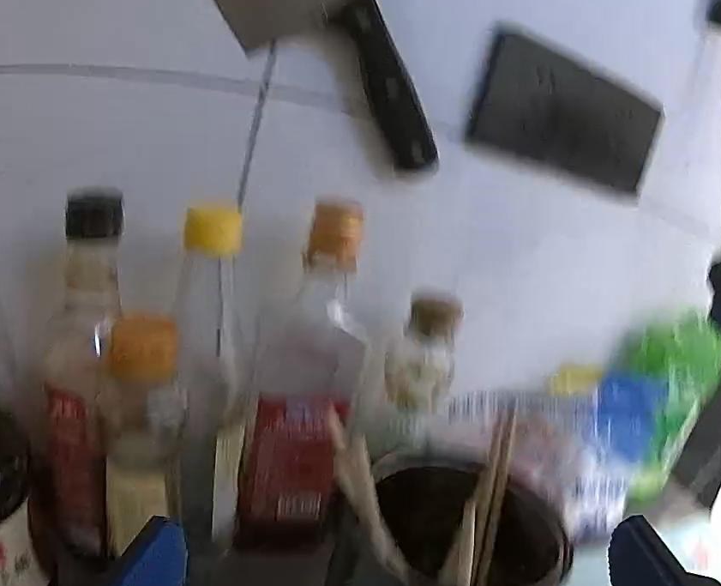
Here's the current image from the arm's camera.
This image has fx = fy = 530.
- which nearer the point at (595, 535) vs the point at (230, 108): the point at (230, 108)
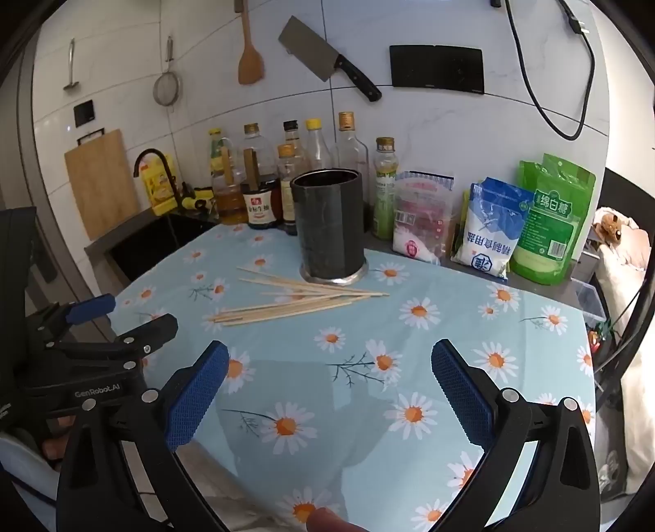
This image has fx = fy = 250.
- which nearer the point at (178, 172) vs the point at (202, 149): the point at (202, 149)
